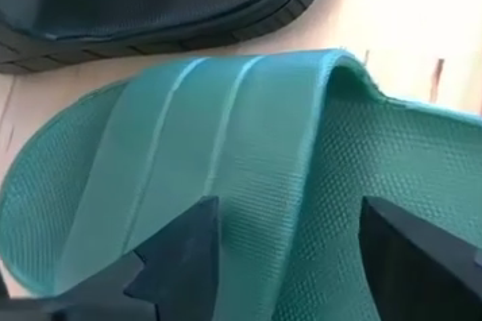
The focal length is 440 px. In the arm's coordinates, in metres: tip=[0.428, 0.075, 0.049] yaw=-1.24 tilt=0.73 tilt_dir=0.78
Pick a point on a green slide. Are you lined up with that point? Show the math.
Green slide: at (270, 131)
Going straight down, the gripper lands at: (294, 216)
Gap right in the image ≈ -0.002 m
Gap up in the image ≈ 0.020 m
Image right, in the arm's axes = (cos(yaw), sin(yaw)) = (cos(-1.24), sin(-1.24)) = (0.325, -0.946)
Image up, in the arm's axes = (-sin(yaw), cos(yaw)) = (0.946, 0.325)
Move = gap right × image right + gap up × image up = -0.002 × (0.325, -0.946) + 0.020 × (0.946, 0.325) = (0.018, 0.008) m
Goal = tip + move = (0.428, 0.075) + (0.018, 0.008) = (0.446, 0.083) m
Length of the move = √(0.018² + 0.008²) = 0.01970 m
Lined up (within 0.02 m)? 0.01970 < 0.02, so yes
